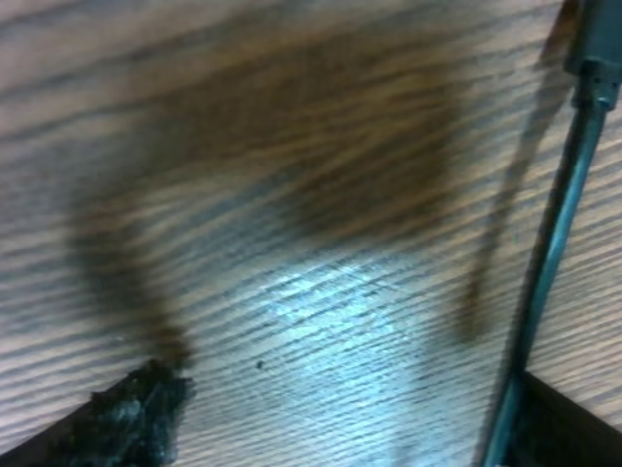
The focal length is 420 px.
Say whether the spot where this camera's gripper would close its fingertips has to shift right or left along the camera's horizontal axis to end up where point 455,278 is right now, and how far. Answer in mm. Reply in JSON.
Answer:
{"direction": "right", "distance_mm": 29}

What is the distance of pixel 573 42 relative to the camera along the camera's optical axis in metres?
0.075

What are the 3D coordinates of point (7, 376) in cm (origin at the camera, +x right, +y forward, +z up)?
(-7.5, 10.9, -3.5)

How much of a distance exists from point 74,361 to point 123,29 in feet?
0.257

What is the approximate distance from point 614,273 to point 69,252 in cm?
13.1

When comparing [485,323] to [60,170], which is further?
[485,323]

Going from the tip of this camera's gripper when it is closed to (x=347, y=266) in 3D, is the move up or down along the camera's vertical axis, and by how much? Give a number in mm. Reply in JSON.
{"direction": "up", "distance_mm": 27}

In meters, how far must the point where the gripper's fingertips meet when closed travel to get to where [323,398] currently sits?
0.024

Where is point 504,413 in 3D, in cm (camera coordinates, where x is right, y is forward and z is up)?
(4.3, 9.0, -4.0)

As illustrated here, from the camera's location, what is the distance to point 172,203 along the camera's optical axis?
9.1cm

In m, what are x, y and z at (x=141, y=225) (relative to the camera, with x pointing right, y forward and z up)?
(-0.036, 0.092, 0.002)

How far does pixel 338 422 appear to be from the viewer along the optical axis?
0.393ft

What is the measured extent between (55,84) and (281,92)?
4.1cm

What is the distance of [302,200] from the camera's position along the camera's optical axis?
9.1cm

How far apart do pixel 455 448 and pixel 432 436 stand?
0.011 metres

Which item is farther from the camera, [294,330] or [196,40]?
[294,330]

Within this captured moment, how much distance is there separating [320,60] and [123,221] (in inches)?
2.07

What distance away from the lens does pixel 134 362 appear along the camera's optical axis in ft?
0.355

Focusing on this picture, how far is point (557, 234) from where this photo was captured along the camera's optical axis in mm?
88

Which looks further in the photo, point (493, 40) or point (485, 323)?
point (485, 323)

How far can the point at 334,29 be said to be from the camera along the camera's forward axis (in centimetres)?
7.7

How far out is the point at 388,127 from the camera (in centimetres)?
8.5

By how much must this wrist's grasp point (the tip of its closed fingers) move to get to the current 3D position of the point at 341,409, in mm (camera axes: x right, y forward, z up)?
(2, 23, -15)

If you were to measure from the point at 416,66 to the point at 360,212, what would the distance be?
0.104 ft

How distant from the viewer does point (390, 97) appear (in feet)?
0.270
